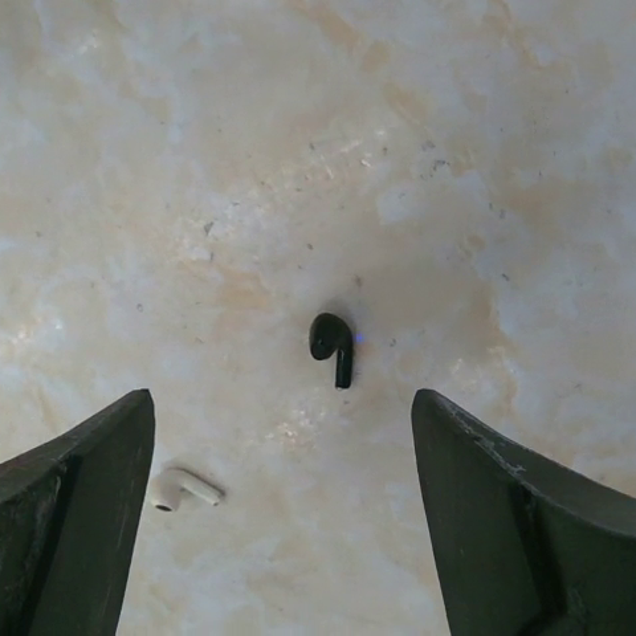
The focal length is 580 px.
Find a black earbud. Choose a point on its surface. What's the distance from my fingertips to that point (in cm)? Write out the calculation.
Where the fingertips would meet: pixel (283, 401), depth ≈ 14.9 cm
Black earbud: pixel (331, 334), depth ≈ 21.7 cm
Forward = object depth − fingertip depth = 21.7 − 14.9 = 6.8 cm
Right of the fingertips ≈ 1.7 cm
Down from the fingertips ≈ -1.6 cm
Straight-line distance = √(forward² + right² + down²) = √(6.8² + 1.7² + (-1.6)²) = 7.2 cm
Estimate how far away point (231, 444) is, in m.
0.245
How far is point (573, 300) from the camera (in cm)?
20.1
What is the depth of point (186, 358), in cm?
23.9
